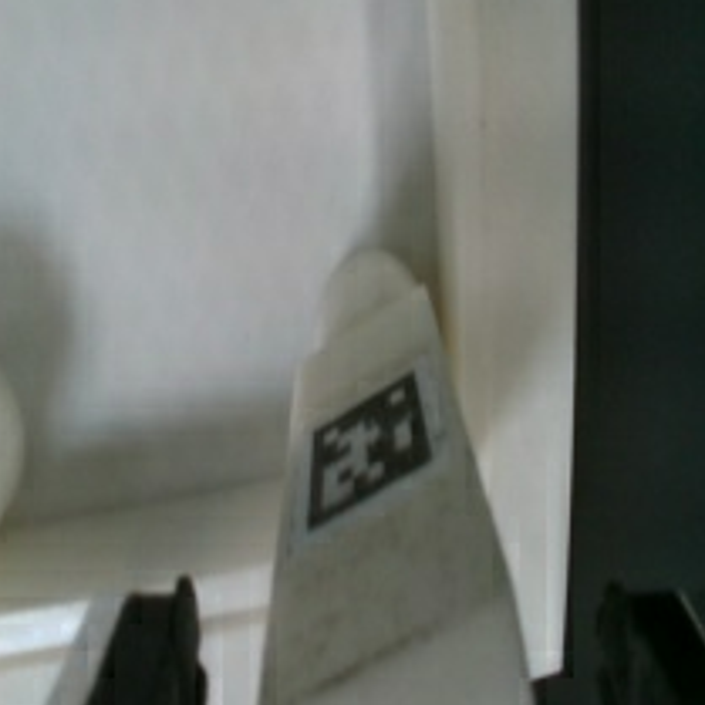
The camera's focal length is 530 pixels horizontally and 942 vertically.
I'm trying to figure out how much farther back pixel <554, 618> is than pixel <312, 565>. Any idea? 0.061 meters.
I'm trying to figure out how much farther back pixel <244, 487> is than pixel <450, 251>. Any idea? 0.031 meters.
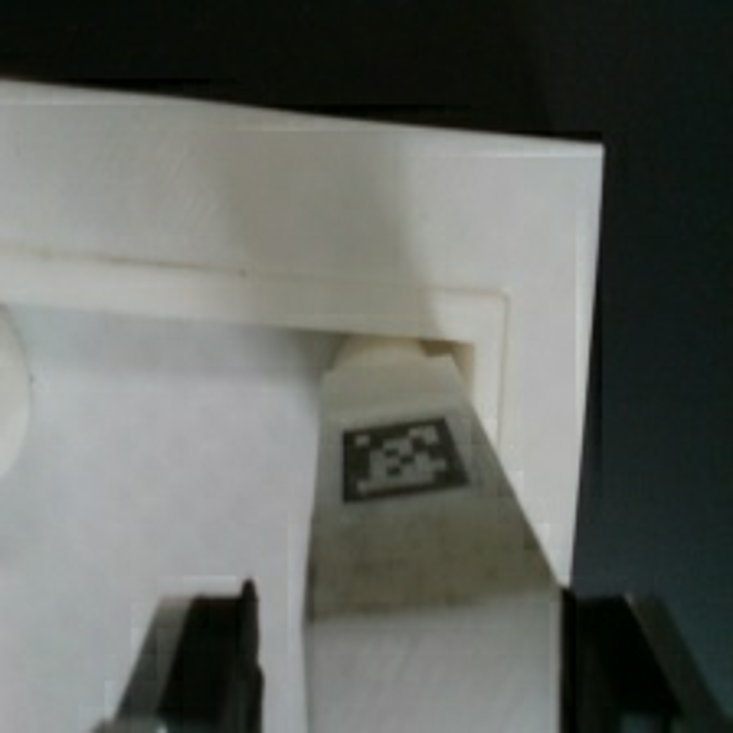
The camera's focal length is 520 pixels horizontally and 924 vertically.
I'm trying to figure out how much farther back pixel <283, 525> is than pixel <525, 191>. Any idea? 0.034 meters.
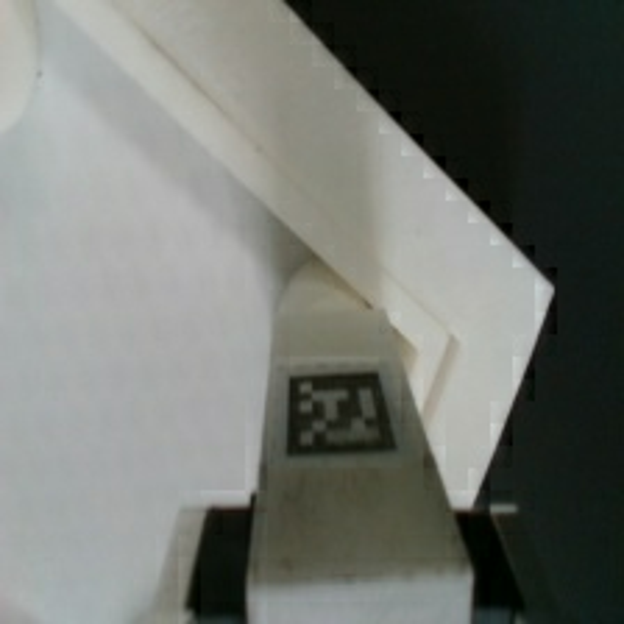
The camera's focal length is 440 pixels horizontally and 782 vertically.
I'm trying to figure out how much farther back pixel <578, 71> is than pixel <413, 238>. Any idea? 0.022 meters.
